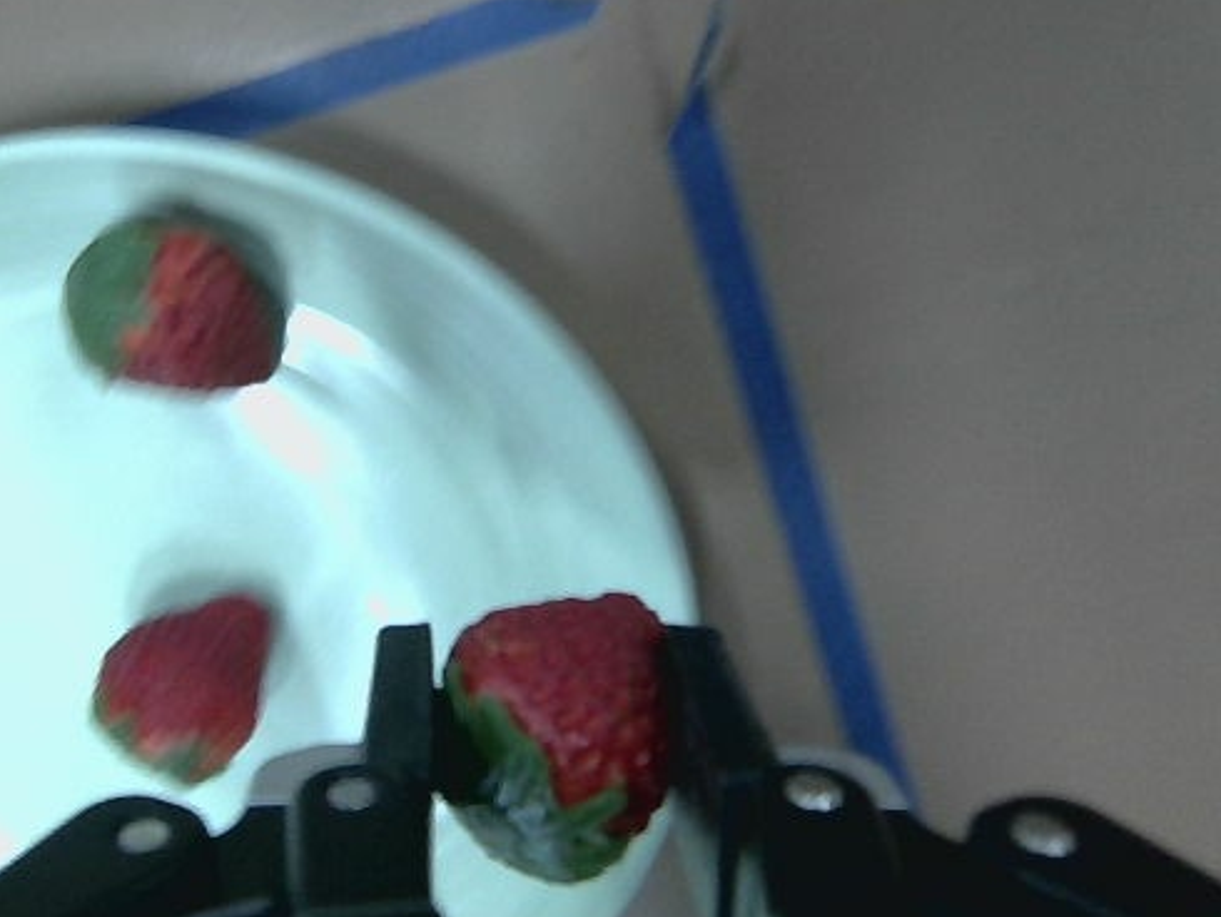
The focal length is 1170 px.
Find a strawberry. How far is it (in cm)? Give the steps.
Pixel: (554, 684)
Edge pixels: (471, 745), (667, 732)
Size in the image = √((667 − 471)² + (745 − 732)²) = 196 px
Real size ≈ 2.2 cm
Depth = focal length × real size / size in the image = 1170 × 2.2 / 196 = 13.1 cm
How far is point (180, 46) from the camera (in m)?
0.214
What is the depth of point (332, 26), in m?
0.212
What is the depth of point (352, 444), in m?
0.223
